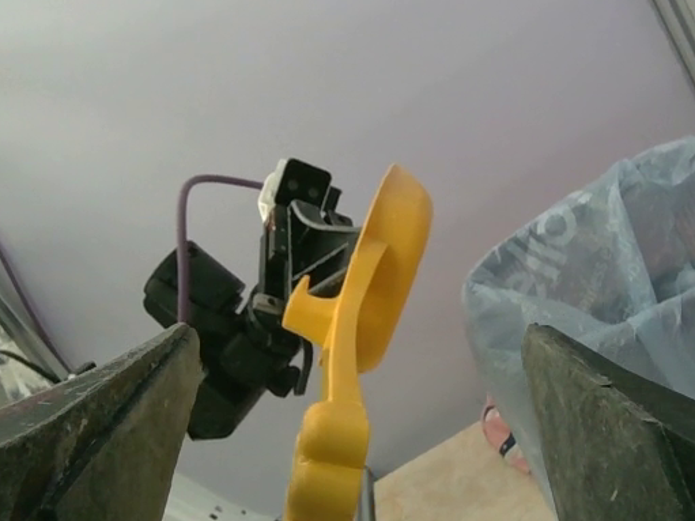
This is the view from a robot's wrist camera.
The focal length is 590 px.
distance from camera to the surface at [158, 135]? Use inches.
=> 32.6
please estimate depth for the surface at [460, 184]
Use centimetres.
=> 84.2
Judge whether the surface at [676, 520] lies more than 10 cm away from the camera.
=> No.
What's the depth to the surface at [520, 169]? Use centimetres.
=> 83.5
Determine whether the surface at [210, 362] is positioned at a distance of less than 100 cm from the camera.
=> Yes.
